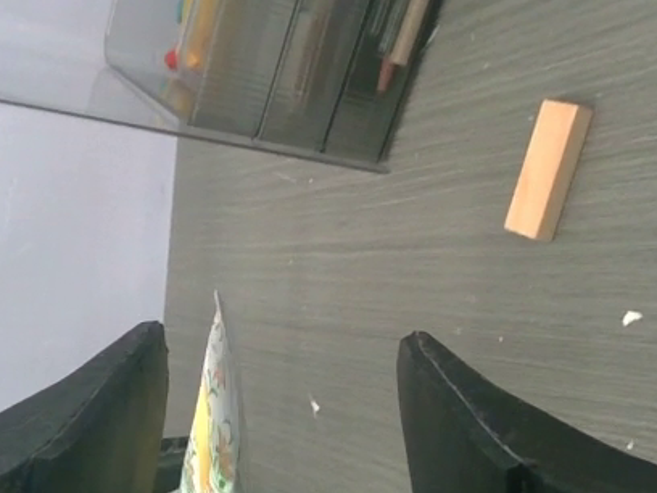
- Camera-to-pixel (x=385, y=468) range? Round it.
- 19 inches.
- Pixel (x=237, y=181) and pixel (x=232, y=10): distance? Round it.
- 12 inches.
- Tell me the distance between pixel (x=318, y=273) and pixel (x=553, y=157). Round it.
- 10 inches.
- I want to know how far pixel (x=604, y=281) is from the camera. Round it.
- 14 inches.
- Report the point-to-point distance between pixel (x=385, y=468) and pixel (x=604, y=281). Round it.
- 8 inches.
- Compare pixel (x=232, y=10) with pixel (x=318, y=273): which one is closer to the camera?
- Pixel (x=232, y=10).
